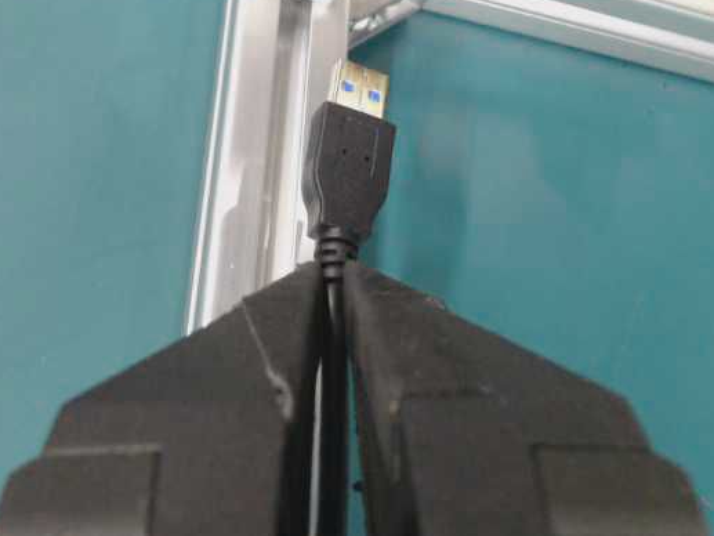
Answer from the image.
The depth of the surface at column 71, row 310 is 8.1 in.
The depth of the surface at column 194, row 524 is 2.6 in.
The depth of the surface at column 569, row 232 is 10.4 in.
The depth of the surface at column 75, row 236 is 8.4 in.
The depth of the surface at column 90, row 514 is 2.6 in.
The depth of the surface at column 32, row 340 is 7.9 in.
